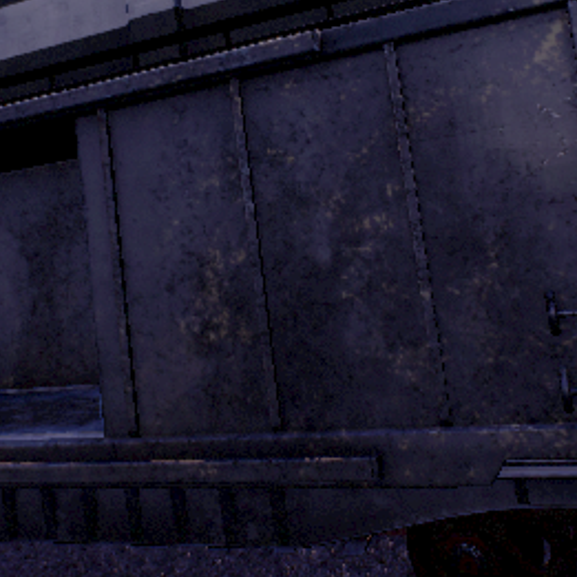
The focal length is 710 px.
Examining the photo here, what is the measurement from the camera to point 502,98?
16.7 feet

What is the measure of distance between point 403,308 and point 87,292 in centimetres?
578

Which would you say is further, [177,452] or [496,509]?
[177,452]

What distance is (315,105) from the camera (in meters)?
5.57

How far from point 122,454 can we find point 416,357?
273 cm

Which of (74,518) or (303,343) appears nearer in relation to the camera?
(303,343)

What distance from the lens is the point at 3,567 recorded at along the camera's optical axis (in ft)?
28.6

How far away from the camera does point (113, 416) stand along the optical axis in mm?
6467

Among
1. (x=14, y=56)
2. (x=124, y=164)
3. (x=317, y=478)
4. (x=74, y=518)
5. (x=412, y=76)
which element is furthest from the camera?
(x=14, y=56)

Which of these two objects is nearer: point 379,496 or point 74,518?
point 379,496

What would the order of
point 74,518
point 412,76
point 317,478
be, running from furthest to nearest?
point 74,518, point 317,478, point 412,76

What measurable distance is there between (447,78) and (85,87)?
10.4 ft

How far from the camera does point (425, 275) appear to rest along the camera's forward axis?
5355mm

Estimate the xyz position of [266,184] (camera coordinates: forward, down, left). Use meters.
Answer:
(5.78, -0.88, 0.18)

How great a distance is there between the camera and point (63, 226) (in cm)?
1000

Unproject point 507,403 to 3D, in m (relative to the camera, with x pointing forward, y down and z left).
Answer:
(5.30, 0.77, -1.56)

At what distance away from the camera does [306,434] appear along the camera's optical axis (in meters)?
5.84

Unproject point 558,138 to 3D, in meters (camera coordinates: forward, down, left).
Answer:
(4.98, -1.09, -1.92)

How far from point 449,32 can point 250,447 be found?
11.9 feet

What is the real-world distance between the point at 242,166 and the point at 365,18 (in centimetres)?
156

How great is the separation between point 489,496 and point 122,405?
122 inches

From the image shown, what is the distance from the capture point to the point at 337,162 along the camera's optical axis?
18.2 feet

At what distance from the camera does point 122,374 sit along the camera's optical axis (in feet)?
21.0
